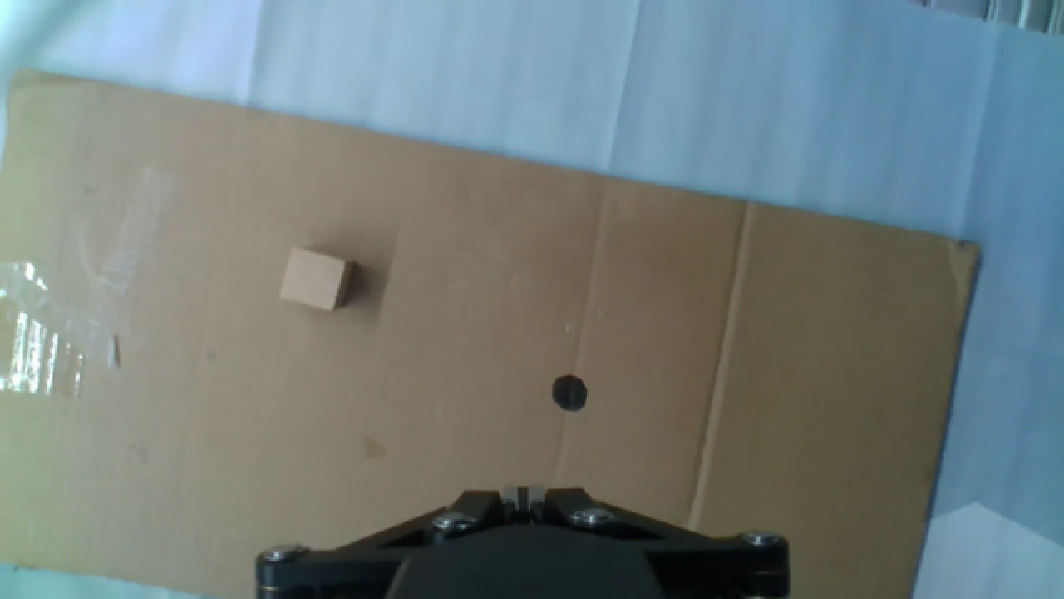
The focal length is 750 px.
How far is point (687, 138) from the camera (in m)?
0.45
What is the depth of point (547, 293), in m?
0.45
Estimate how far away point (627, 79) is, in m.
0.45
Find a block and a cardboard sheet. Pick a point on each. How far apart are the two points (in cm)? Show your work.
Block: pixel (315, 277), depth ≈ 42.7 cm
Cardboard sheet: pixel (416, 481), depth ≈ 45.1 cm
Difference across the image ≈ 13.3 cm
Depth difference = 45.1 - 42.7 = 2.4 cm
Straight-line distance = sqrt(difference across the image^2 + depth difference^2) = sqrt(13.3^2 + 2.4^2) = 13.5 cm
